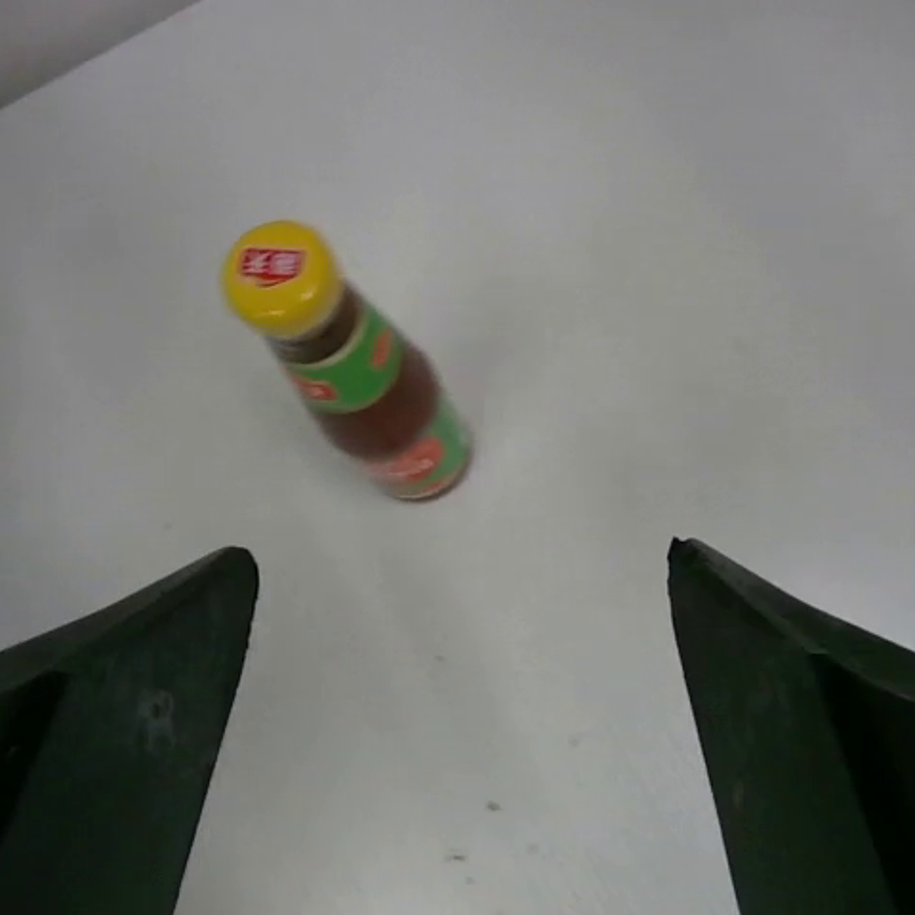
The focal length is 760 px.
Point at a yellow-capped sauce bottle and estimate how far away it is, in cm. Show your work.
Location: (366, 386)
Endpoints: (301, 395), (393, 327)
Size in the image = sqrt((393 - 301)**2 + (395 - 327)**2) = 114 px
True size ~ 3.9 cm
Distance from the camera = focal length * true size / size in the image = 760 * 3.9 / 114 = 26.0 cm
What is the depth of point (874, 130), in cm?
40.5
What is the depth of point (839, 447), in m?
0.362
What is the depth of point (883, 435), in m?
0.361
